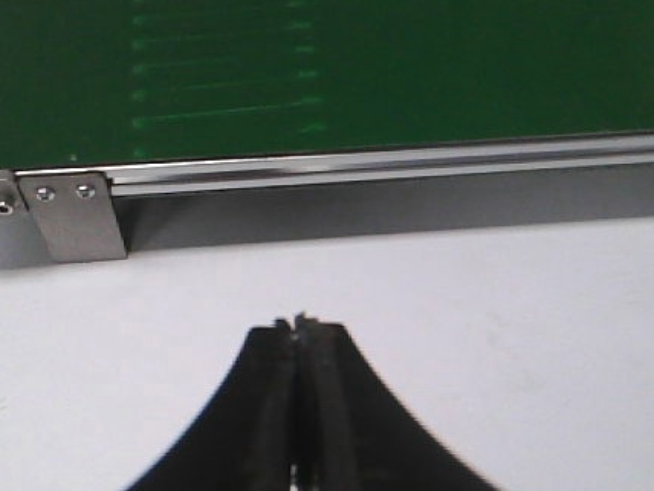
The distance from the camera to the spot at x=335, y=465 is three inches.
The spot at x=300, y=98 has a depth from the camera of thirteen inches.
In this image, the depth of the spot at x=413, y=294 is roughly fourteen inches.
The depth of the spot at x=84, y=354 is thirteen inches.
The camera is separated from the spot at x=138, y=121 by twelve inches.
